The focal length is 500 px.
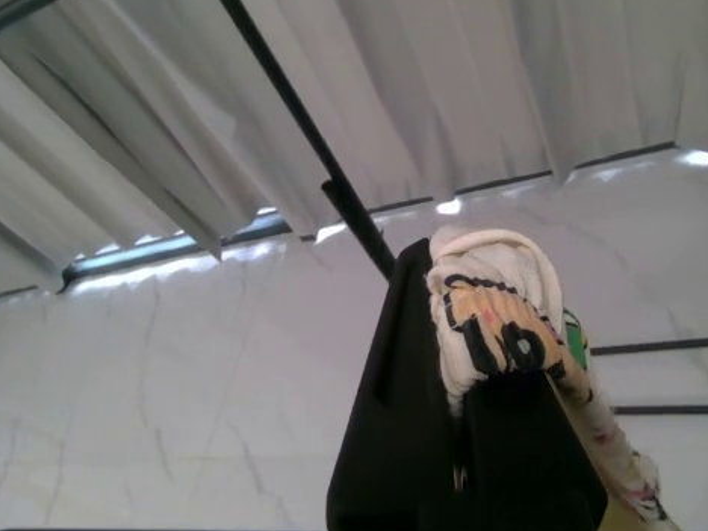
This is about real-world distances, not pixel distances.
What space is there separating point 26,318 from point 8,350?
171 millimetres

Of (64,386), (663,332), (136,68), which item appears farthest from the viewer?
(64,386)

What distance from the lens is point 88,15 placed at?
140.1 centimetres

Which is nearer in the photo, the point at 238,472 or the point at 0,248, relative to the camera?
the point at 238,472

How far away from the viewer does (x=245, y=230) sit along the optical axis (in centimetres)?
205.8

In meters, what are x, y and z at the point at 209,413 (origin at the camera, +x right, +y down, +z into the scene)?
(-0.459, 0.479, 1.612)

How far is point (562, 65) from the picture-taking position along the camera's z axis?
4.348 feet

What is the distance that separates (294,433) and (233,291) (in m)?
0.696

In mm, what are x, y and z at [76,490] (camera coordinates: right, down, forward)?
(-895, 733, 1650)

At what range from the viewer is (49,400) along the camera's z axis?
6.598 feet

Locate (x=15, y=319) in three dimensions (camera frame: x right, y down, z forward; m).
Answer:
(-1.639, 0.267, 2.507)

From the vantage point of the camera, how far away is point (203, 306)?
76.86 inches

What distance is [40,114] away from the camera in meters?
1.820

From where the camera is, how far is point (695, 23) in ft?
3.812

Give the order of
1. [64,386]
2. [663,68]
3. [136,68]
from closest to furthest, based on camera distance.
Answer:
1. [663,68]
2. [136,68]
3. [64,386]

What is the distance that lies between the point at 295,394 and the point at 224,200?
0.787 m

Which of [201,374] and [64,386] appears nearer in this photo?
[201,374]

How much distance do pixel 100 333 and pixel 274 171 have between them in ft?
3.552

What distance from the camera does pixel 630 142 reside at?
1453 mm

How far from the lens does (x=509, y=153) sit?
5.185ft

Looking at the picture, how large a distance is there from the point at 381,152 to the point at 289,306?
0.625 metres

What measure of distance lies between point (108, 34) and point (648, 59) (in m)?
1.510
